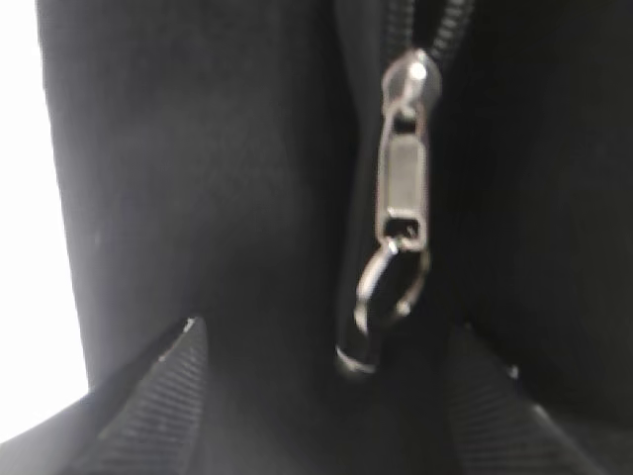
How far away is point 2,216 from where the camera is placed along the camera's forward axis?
0.622ft

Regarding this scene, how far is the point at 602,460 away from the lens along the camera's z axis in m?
0.06

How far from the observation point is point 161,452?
0.09m

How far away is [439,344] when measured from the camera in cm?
13.1

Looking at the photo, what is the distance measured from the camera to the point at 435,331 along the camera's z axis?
0.430 feet

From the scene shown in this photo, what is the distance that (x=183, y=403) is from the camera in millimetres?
98

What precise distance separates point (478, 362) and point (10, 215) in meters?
0.18

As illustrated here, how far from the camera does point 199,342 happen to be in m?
0.11

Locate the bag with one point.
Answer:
[199,148]

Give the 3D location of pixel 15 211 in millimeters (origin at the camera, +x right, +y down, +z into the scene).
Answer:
(-119, -5, 191)

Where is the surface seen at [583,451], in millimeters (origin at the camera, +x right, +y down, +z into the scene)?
(36, 31, 66)

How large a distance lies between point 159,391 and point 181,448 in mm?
18

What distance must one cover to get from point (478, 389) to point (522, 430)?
17 millimetres

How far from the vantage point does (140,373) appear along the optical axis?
0.294 ft

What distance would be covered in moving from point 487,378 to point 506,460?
0.01 meters
